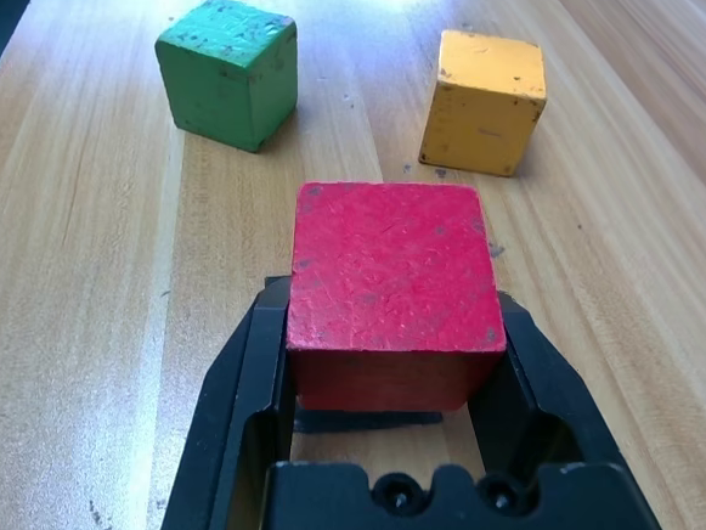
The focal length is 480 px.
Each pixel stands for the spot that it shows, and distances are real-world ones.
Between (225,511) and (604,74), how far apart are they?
0.919 ft

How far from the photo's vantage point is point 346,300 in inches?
3.70

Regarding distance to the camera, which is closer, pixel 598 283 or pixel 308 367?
pixel 308 367

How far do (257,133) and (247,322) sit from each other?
0.382 feet

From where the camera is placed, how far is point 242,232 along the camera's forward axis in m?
0.17

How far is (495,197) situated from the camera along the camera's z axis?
197mm

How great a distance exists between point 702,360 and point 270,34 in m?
0.19

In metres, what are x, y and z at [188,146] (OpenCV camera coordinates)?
(-0.069, -0.050, 0.200)

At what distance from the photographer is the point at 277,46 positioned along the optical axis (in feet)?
0.61

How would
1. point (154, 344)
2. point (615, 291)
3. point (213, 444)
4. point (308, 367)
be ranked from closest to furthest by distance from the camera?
point (213, 444)
point (308, 367)
point (154, 344)
point (615, 291)

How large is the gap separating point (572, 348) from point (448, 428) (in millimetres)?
52

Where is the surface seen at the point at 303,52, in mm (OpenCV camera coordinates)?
(-26, -110, 249)

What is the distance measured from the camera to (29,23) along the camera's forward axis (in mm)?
248

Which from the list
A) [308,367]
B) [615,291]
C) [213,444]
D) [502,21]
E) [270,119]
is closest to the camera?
[213,444]

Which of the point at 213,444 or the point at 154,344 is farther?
the point at 154,344

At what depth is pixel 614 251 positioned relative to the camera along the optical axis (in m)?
0.18

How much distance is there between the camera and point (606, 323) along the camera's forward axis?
0.16 m

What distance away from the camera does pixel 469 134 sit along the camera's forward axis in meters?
0.19

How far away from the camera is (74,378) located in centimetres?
13.7

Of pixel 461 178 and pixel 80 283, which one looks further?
pixel 461 178

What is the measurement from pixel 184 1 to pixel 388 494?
0.969 ft

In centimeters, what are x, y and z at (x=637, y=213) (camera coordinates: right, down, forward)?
(11.5, -2.1, 19.7)

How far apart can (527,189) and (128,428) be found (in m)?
0.17
